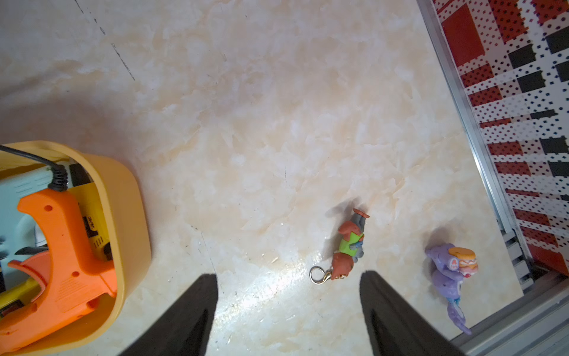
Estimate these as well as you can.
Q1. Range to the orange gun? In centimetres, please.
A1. 17.7

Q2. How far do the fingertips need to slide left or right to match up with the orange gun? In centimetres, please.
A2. left: 18.3

